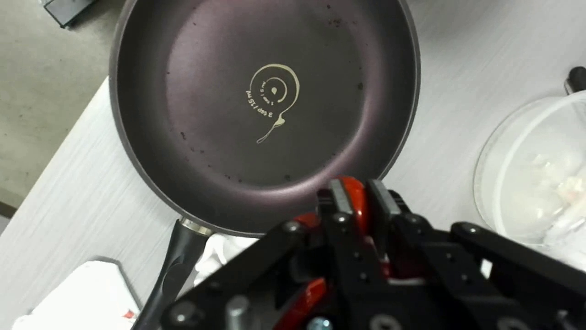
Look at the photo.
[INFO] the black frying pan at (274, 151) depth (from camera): 40.2 cm.
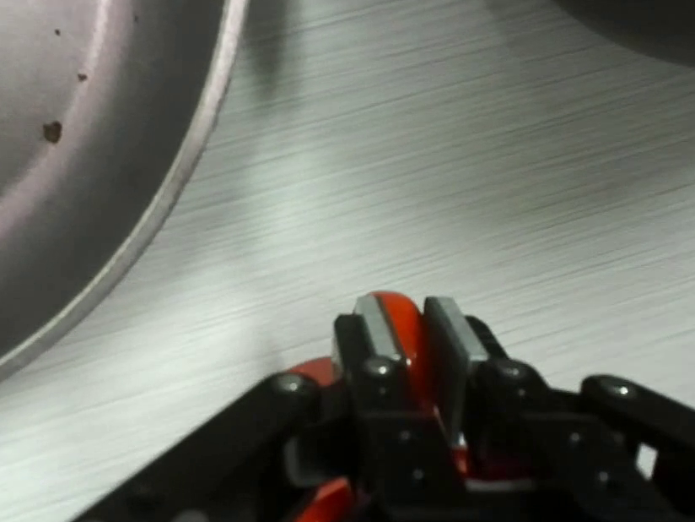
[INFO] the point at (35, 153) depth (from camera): 20.5 cm.
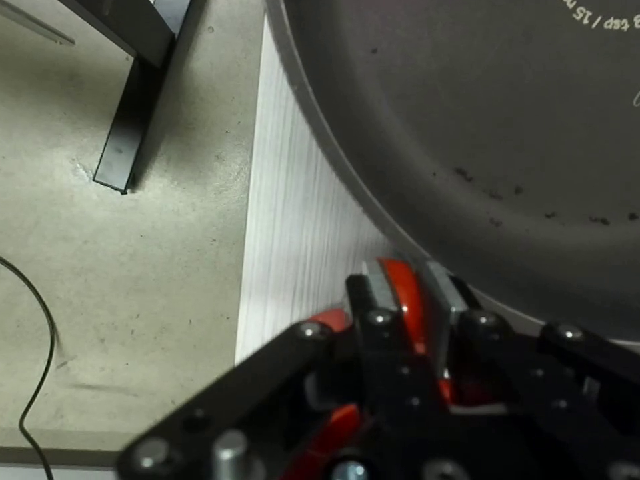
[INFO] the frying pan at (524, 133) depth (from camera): 21.9 cm.
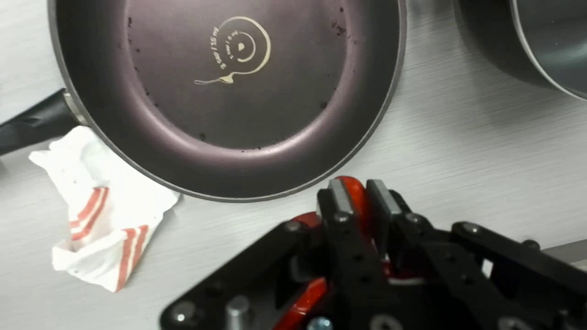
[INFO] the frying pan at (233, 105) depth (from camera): 37.1 cm.
